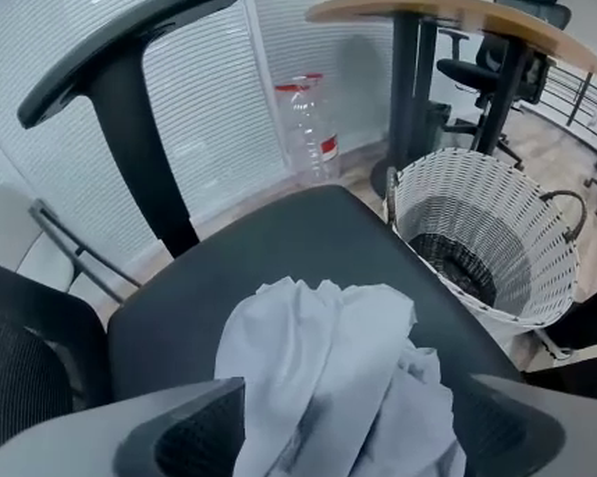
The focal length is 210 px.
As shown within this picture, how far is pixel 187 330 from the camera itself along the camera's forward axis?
0.724ft

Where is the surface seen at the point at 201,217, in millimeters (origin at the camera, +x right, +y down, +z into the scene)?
(-517, -118, 1132)

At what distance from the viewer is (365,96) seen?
3.549ft

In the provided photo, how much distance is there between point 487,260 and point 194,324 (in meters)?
0.706

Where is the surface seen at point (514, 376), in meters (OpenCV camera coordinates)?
(0.197, 0.125, 0.101)

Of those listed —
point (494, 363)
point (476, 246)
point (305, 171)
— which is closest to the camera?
point (494, 363)

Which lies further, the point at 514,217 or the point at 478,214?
the point at 478,214

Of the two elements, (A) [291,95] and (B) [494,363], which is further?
(A) [291,95]

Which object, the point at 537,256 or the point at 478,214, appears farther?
the point at 478,214

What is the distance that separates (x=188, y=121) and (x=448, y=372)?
113.3 cm

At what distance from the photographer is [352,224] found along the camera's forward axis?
260 millimetres

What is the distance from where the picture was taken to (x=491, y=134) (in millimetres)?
590

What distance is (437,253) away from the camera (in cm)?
61.2

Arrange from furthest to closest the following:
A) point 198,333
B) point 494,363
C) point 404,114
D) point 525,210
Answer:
point 404,114
point 525,210
point 198,333
point 494,363

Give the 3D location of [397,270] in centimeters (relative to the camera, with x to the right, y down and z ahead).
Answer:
(10.6, 3.3, 20.8)

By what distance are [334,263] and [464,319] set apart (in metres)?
0.153

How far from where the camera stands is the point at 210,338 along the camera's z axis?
0.678 ft

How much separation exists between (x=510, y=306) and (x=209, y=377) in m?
0.607

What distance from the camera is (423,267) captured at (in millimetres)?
208

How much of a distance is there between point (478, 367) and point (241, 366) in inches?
8.16

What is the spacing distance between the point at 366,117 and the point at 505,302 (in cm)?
122.3

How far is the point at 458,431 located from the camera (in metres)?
0.047

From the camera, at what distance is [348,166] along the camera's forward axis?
3.851 ft
